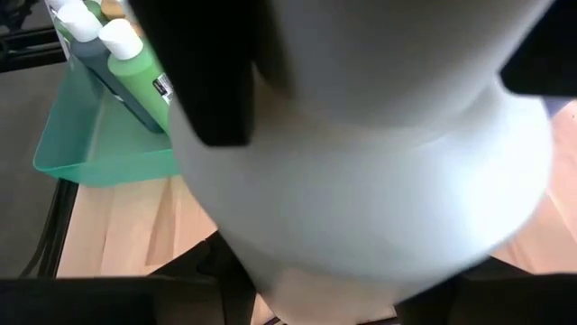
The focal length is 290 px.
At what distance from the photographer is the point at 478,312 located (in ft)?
0.174

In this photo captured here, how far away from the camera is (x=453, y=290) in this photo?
6.0 cm

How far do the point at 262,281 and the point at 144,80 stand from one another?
0.259 meters

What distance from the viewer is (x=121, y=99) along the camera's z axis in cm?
33.6

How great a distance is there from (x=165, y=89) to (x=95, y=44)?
2.94 inches

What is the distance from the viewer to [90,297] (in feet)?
0.114

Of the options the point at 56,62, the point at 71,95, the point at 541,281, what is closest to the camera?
the point at 541,281

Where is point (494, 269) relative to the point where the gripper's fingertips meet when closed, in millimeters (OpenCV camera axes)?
(30, 3, -50)

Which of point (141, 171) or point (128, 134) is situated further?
point (128, 134)

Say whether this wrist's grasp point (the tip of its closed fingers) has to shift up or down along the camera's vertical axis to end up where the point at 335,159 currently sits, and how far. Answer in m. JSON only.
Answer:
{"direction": "up", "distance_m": 0.019}

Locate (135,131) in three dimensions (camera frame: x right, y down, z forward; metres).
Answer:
(-0.220, -0.043, 0.401)

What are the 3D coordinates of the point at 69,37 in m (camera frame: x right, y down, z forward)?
(-0.236, -0.131, 0.303)

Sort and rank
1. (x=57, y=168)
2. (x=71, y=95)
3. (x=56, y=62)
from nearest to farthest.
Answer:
(x=57, y=168) → (x=71, y=95) → (x=56, y=62)

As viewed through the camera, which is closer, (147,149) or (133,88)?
(133,88)

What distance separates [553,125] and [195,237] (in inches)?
17.06

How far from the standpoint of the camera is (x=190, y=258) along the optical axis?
0.210ft

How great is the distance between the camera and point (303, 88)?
0.044 metres

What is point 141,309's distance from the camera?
3.5cm

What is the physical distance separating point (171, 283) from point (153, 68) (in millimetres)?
274

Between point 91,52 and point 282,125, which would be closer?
point 282,125

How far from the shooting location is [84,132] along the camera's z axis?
391 mm

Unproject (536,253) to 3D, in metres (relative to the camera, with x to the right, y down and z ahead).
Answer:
(0.234, 0.088, 0.279)

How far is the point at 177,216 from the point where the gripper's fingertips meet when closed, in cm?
27.5

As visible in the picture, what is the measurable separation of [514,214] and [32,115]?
59.0 centimetres

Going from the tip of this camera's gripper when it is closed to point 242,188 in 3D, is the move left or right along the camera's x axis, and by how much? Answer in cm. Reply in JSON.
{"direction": "left", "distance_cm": 1.9}

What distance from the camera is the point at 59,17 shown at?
26.4 cm

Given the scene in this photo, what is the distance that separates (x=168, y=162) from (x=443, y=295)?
1.047ft
